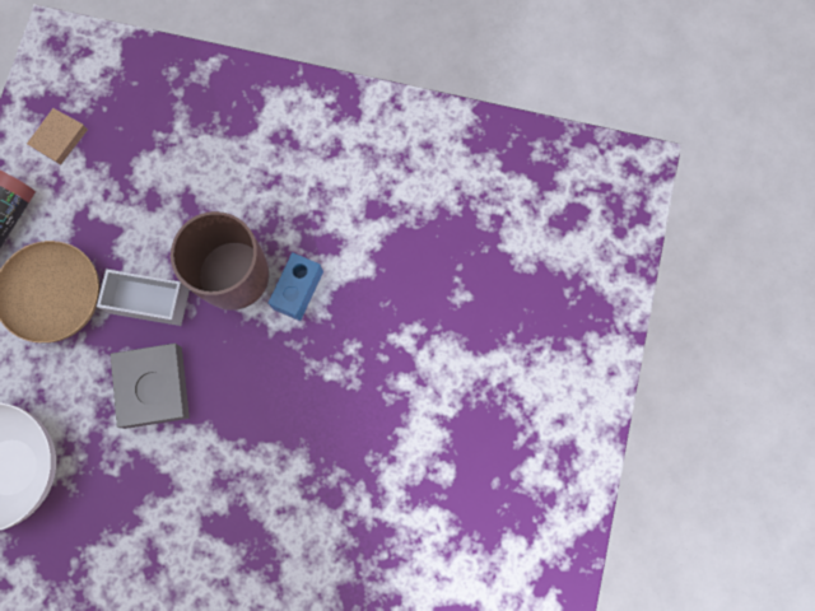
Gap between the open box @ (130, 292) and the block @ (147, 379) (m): 0.023
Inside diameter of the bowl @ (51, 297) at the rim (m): 0.108
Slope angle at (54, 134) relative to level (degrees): 16
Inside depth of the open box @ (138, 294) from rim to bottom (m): 0.034
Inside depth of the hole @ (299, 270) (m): 0.030
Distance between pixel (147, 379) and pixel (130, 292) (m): 0.103
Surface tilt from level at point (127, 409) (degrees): 0
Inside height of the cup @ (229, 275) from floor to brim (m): 0.092
